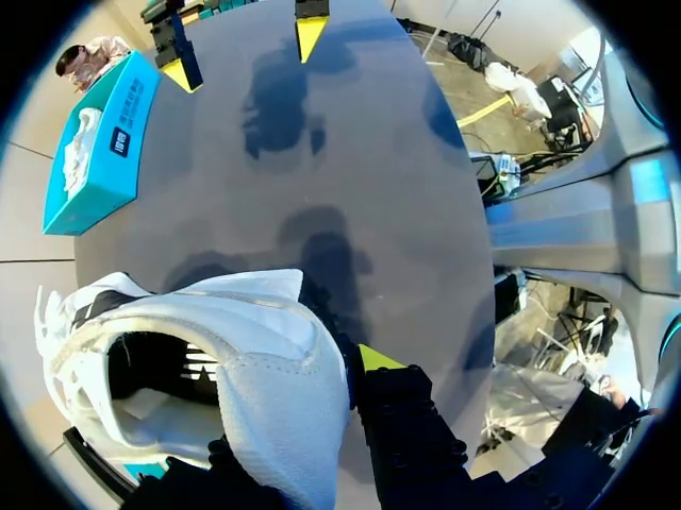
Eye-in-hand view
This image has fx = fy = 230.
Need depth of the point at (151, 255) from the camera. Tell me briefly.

Around 301 millimetres.

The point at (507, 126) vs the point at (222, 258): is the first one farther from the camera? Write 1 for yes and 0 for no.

1

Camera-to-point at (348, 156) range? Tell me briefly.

323 millimetres from the camera.

